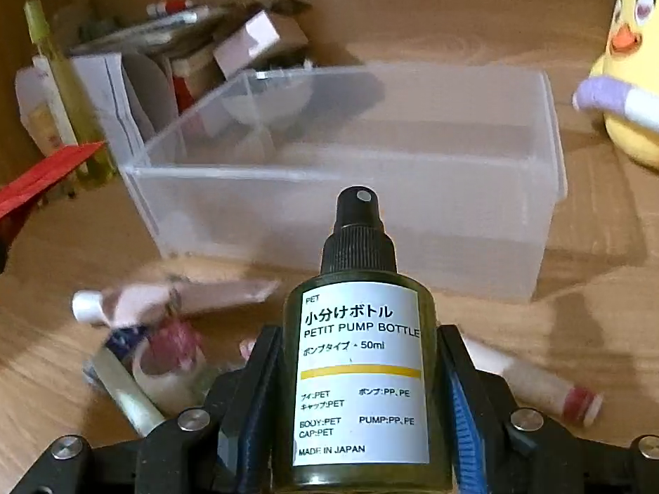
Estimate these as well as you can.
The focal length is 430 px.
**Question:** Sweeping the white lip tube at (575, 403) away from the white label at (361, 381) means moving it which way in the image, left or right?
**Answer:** right

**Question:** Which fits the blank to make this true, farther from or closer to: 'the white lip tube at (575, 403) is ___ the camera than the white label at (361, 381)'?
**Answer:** farther from

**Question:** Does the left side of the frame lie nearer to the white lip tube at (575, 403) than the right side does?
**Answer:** no

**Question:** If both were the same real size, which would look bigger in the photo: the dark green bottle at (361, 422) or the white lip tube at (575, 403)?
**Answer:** the dark green bottle

